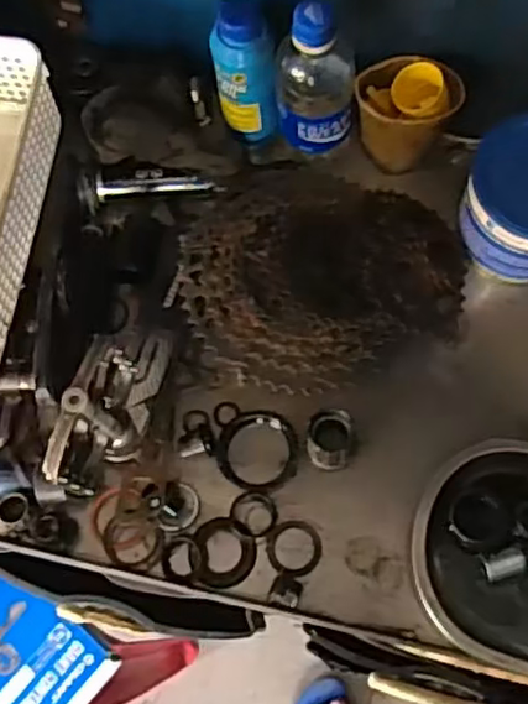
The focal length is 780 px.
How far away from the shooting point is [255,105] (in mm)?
622

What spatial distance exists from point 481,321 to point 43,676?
0.635 metres

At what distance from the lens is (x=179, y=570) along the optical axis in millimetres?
576

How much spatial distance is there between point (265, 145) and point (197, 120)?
0.063 m

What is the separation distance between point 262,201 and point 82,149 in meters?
0.165

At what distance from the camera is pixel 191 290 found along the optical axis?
61.9 cm

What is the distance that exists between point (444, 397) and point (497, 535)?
0.118m

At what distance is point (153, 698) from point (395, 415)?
0.919 meters

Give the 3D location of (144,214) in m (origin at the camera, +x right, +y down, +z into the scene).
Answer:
(-0.102, -0.117, 0.667)

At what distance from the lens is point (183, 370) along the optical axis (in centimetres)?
62.6

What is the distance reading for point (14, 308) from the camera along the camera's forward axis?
1.965 feet

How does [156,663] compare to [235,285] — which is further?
[156,663]

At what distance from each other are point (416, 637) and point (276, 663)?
2.725 ft

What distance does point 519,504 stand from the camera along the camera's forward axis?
55.8 centimetres

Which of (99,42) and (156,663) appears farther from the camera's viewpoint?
(156,663)

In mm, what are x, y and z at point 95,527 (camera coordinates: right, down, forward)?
(-124, 130, 594)

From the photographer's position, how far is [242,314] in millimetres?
610

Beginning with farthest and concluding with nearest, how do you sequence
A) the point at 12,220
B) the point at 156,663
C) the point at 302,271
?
the point at 156,663
the point at 302,271
the point at 12,220

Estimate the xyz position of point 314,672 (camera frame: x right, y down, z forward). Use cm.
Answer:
(8.4, 52.1, 129.7)

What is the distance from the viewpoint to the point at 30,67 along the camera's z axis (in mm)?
584

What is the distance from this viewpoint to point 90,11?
0.640 meters

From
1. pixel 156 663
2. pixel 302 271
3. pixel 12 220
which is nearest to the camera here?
pixel 12 220

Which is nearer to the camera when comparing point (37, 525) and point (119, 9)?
point (37, 525)
